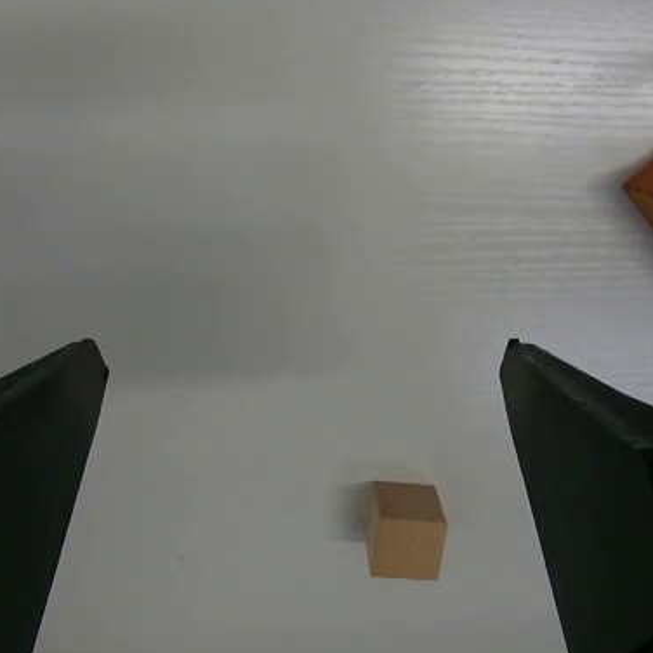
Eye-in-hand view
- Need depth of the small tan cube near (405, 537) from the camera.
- roughly 286 millimeters
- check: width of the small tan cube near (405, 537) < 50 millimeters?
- yes
